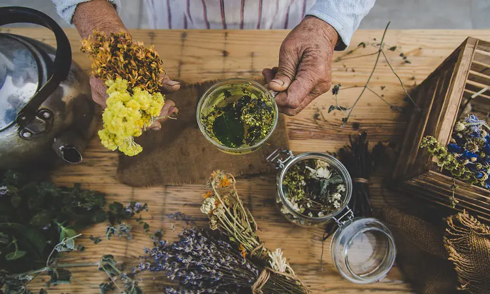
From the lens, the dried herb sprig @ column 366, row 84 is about 645 mm away.
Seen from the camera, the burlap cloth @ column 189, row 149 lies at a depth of 644 mm.
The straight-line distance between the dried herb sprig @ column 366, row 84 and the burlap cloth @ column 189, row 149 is 285 mm.
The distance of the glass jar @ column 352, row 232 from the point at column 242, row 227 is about 153 mm.
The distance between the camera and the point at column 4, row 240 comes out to 563 mm.
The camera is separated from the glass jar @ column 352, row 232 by 588 mm.
